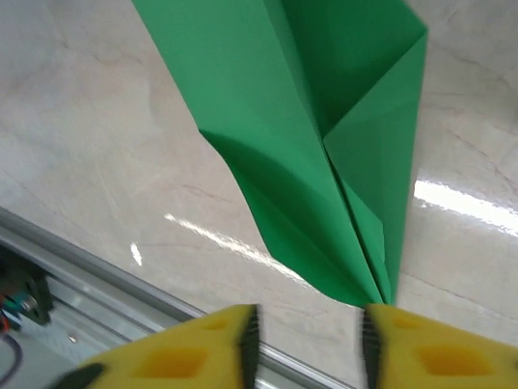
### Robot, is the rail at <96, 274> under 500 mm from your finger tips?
Yes.

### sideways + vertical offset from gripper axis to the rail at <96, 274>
Left by 161 mm; down by 120 mm.

